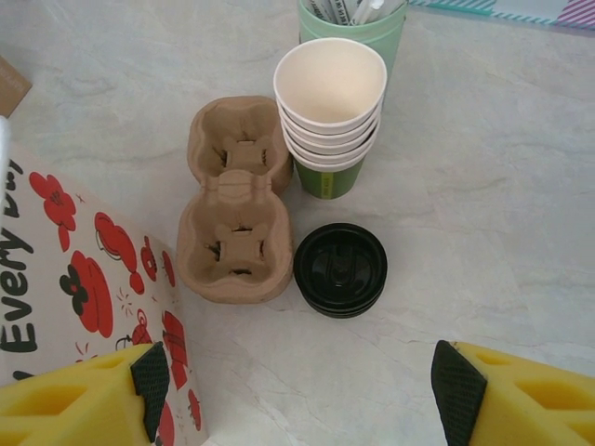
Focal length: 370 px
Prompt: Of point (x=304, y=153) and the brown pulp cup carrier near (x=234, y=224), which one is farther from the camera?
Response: brown pulp cup carrier near (x=234, y=224)

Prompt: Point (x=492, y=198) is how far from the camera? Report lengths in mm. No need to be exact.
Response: 422

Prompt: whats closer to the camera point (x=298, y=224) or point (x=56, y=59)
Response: point (x=298, y=224)

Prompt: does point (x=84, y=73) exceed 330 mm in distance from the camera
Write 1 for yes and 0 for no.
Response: 1

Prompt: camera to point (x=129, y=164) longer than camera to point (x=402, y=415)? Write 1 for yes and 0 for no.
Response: 1

